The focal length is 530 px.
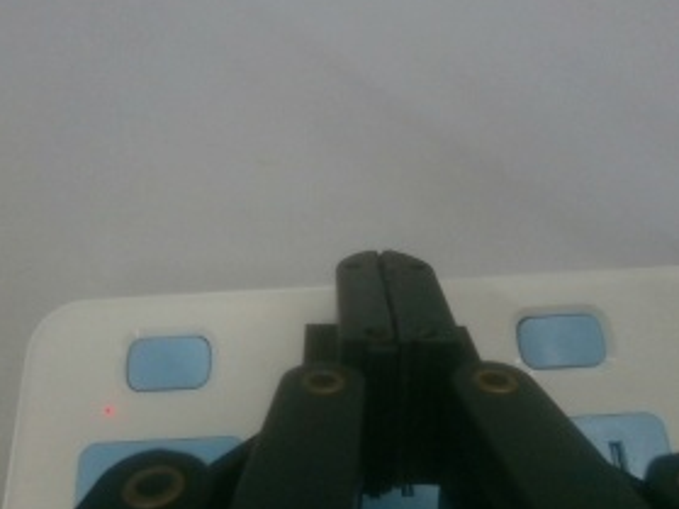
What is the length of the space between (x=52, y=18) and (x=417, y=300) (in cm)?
17.6

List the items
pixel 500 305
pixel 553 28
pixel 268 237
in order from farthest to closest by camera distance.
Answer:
pixel 553 28 → pixel 268 237 → pixel 500 305

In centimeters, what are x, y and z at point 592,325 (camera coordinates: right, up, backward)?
(5.5, -1.5, -11.4)

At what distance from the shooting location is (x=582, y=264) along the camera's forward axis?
15.2cm

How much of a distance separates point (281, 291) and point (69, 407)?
50mm

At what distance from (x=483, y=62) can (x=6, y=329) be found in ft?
0.549

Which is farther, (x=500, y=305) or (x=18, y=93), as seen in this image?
(x=18, y=93)

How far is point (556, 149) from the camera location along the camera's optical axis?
16.5 cm

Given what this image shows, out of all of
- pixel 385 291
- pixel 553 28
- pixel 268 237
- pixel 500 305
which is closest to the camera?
pixel 385 291

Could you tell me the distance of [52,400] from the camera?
110mm

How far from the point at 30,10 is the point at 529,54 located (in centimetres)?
17.5

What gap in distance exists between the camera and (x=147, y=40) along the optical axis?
18.1cm

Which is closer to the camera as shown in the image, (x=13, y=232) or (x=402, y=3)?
(x=13, y=232)

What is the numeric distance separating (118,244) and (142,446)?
0.225 ft

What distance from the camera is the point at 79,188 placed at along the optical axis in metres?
0.161

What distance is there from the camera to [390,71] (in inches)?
6.91

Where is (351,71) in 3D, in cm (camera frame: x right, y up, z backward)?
(0.4, 6.0, -17.6)

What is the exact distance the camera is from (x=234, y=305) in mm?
117

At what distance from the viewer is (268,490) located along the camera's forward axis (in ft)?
0.171

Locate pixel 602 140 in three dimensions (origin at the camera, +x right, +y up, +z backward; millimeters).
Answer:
(82, 36, -166)

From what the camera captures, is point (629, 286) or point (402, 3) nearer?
point (629, 286)

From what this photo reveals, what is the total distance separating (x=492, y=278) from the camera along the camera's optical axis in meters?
0.118

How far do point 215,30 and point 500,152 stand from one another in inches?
4.12
